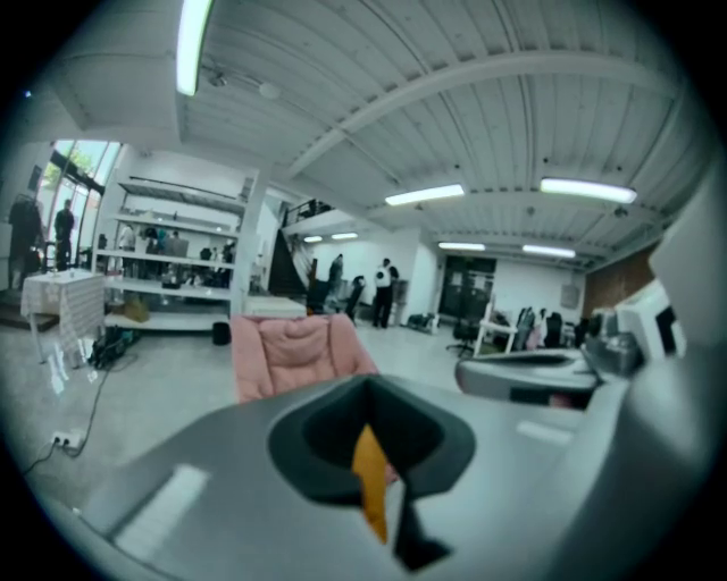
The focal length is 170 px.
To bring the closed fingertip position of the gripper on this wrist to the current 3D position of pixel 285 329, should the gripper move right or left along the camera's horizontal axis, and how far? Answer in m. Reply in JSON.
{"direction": "left", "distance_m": 0.381}

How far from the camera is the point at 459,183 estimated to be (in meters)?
1.789

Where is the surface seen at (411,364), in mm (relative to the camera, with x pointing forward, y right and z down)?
(2389, 683, 1086)

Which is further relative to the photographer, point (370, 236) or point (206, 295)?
point (370, 236)

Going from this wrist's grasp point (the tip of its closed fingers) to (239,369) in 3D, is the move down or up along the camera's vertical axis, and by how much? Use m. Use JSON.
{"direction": "down", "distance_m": 0.221}

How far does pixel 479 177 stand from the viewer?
6.389 ft

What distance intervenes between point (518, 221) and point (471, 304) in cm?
303.3

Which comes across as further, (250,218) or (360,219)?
(360,219)

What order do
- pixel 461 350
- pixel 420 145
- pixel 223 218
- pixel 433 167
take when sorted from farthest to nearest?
pixel 223 218
pixel 461 350
pixel 433 167
pixel 420 145

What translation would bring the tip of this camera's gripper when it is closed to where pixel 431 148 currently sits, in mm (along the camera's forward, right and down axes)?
(1574, 802, -1842)

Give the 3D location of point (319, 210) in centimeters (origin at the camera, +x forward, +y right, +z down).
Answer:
(523.2, -150.9, -268.3)

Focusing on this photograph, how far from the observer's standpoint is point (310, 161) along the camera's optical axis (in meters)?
2.102

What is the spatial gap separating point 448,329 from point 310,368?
4.905 meters

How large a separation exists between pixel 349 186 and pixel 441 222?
7.870ft

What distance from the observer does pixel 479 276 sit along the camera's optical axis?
194.90 inches

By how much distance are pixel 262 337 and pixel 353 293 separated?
145.8 cm

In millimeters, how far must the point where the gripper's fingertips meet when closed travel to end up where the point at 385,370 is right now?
2252

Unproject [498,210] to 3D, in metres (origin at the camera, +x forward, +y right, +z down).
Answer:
(2.622, 2.529, -1.561)

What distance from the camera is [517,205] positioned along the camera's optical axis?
2214 millimetres

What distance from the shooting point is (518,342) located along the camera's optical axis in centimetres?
209.8

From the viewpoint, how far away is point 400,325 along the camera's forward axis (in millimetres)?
4475

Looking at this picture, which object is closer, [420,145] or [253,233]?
[420,145]

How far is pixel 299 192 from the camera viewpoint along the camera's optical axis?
109.44 inches

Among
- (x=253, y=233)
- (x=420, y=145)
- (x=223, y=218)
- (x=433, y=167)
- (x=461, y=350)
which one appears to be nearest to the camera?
(x=420, y=145)

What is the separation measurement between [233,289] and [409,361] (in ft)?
9.194

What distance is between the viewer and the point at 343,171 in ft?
8.454

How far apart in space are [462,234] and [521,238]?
5.040 ft
